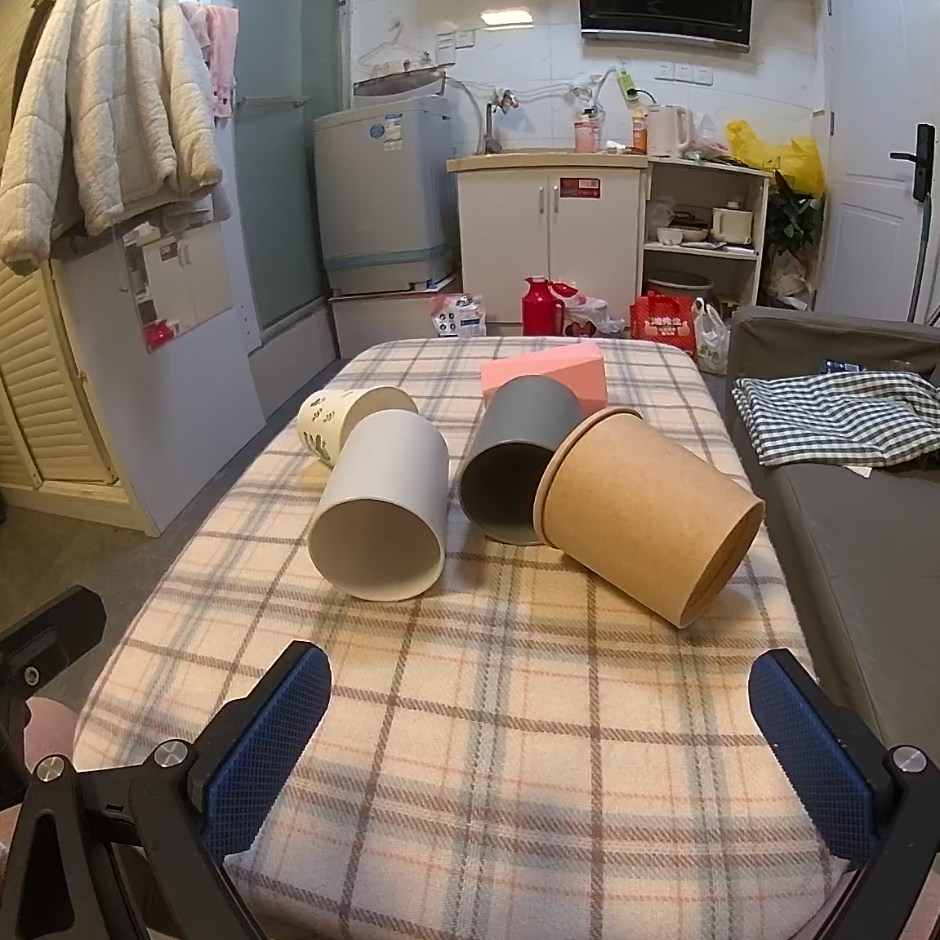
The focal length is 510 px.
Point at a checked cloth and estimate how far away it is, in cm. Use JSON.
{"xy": [535, 796], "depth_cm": 17.8}
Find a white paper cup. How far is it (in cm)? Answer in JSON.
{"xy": [376, 538], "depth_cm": 26.9}
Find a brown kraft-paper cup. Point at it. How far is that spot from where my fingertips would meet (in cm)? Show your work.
Where the fingertips would meet: pixel (547, 641), depth ≈ 12.9 cm
Brown kraft-paper cup: pixel (625, 501), depth ≈ 22.3 cm
Ahead = object depth - fingertip depth = 22.3 - 12.9 = 9.4 cm
Right of the fingertips ≈ 3.6 cm
Down from the fingertips ≈ -3.7 cm
Straight-line distance = sqrt(ahead^2 + right^2 + down^2) = sqrt(9.4^2 + 3.6^2 + (-3.7)^2) = 10.7 cm
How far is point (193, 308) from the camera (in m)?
1.115
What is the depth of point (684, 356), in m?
0.549
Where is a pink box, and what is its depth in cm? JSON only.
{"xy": [576, 365], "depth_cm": 38.1}
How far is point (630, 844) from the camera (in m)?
0.159
